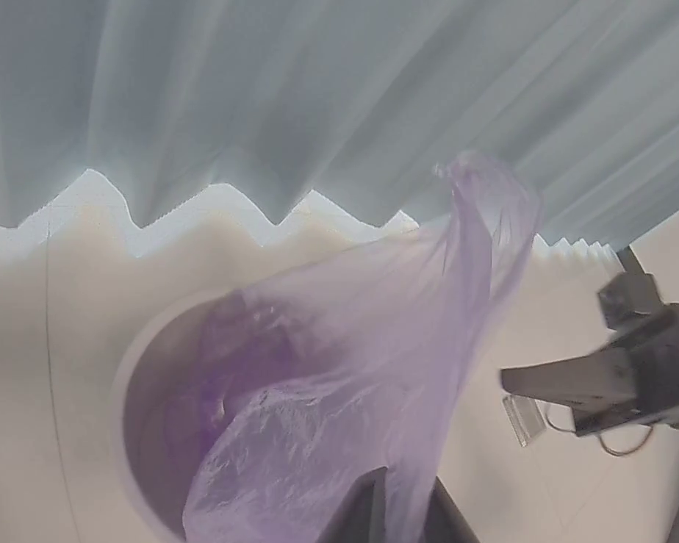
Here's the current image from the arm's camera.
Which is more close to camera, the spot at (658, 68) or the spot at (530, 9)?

the spot at (530, 9)

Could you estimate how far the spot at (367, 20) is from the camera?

~14.3 in

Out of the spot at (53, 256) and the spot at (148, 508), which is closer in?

the spot at (148, 508)

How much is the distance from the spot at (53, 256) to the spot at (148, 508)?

~15.6 in

